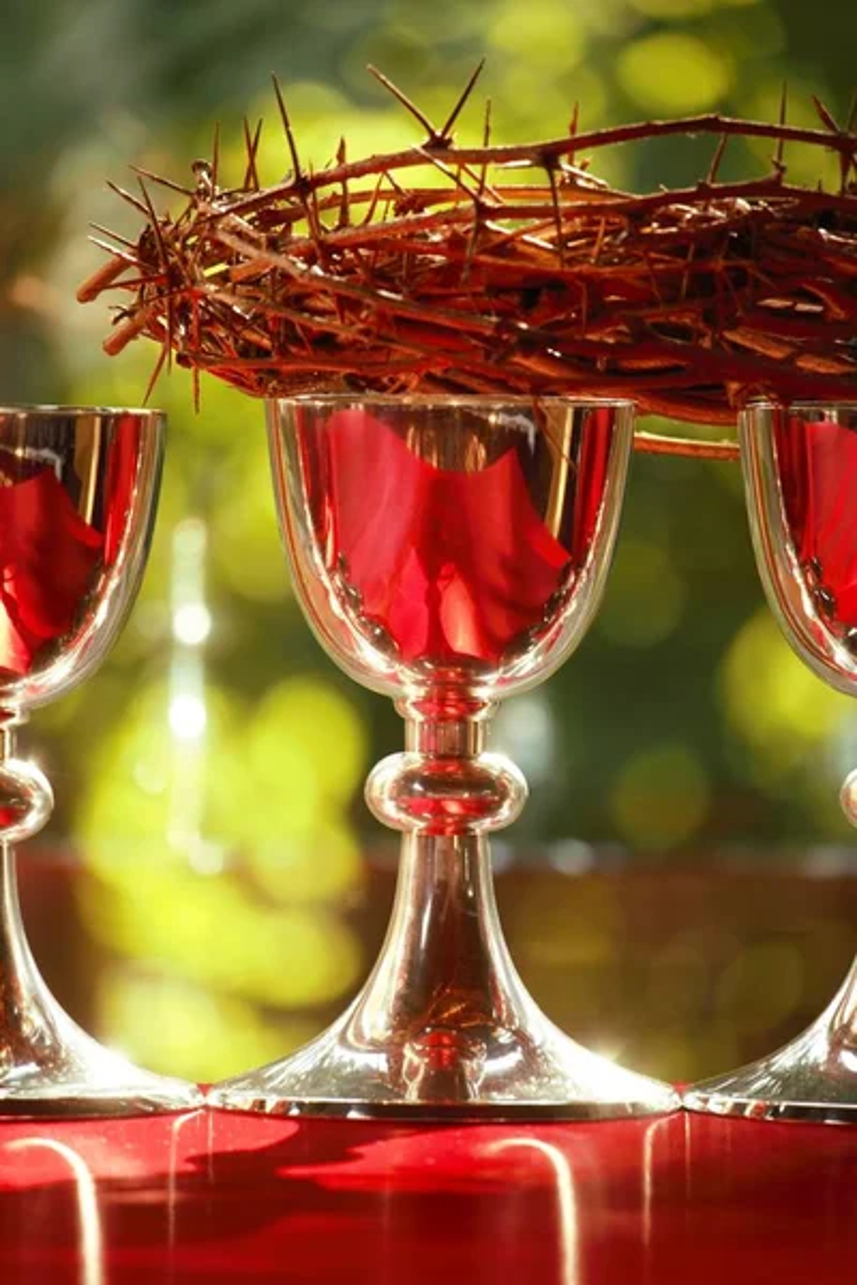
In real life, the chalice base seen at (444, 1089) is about 0.108 m long.
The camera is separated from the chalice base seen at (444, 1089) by 0.832 m.
